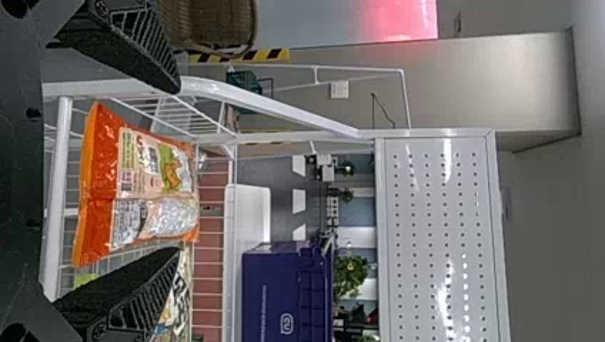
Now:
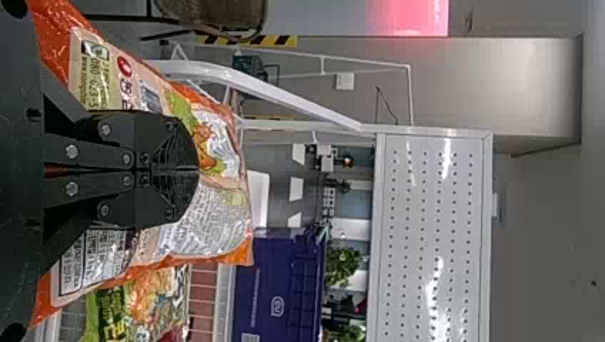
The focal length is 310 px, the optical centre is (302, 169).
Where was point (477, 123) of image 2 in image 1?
[475, 122]
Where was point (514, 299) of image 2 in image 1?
[529, 299]
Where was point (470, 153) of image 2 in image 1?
[472, 152]
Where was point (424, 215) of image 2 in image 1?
[430, 220]
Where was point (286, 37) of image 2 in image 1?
[278, 51]
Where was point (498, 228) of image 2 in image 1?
[508, 228]
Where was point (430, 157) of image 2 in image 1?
[431, 159]
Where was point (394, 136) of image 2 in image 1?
[393, 140]
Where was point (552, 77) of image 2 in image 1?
[546, 71]
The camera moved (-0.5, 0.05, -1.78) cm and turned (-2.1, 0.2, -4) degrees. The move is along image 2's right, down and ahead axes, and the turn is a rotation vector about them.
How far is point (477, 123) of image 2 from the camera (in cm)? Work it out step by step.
In image 1: (475, 122)
Lens distortion: small
With the camera's turn undone = (475, 122) rotated by (2.1, -0.2, 4) degrees = (478, 123)
Shift in x = 478 - 477 = 1 px, too small to triangulate
Depth ~ 204.9 cm
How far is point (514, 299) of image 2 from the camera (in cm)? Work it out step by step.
In image 1: (529, 299)
Lens distortion: small
With the camera's turn undone = (529, 299) rotated by (2.1, -0.2, 4) degrees = (515, 301)
Shift in y = 301 - 299 = 2 px, too small to triangulate
Depth ~ 249.5 cm
